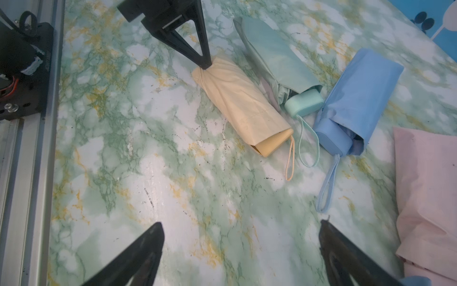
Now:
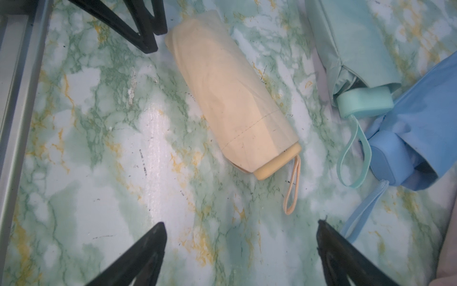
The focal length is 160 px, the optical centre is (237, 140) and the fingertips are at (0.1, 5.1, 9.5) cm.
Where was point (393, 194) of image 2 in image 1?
[348, 163]
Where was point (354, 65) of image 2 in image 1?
[286, 82]
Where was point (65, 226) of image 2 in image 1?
[92, 270]
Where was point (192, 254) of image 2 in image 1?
[203, 260]
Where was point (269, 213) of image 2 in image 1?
[258, 207]
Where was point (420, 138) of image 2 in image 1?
[344, 117]
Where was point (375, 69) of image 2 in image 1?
[299, 80]
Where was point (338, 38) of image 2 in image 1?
[271, 67]
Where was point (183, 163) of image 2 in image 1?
[181, 189]
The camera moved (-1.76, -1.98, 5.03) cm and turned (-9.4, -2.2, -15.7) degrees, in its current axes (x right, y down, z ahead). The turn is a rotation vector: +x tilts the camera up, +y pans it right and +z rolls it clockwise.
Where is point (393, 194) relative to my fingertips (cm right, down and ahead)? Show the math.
In image 1: (348, 163)
Lens distortion: small
Corrected for the turn = (348, 163) rotated by (9.4, 2.2, 15.7) degrees = (347, 167)
Parallax in x = 347 - 393 = -46 px
Pixels from centre = 347 - 237 = 110 px
Depth = (focal length · move right - pixels from centre · move ahead) / parallax = (160 · (-1.76) - 110 · 5.03) / (-46) = (-281.6 - 553.3) / (-46) = -834.9 / (-46) = 18.1 cm
Right of the camera ≈ 17.7 cm
Down from the camera ≈ 5.8 cm
From the fingertips = (right, down, depth) - fingertips = (17.7, 5.8, 18.1) - (0.1, 5.1, 9.5) = (17.6, 0.7, 8.6) cm
Between the fingers? no
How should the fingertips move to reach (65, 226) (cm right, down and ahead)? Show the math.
In image 1: (92, 270)
Lens distortion: small, but non-square pixels can throw off triangulation
Estimated depth ≈ 15.2 cm
Right of the camera ≈ -16.4 cm
Down from the camera ≈ 7.7 cm
From the fingertips = (right, down, depth) - fingertips = (-16.4, 7.7, 15.2) - (0.1, 5.1, 9.5) = (-16.5, 2.6, 5.7) cm
Between the fingers? no
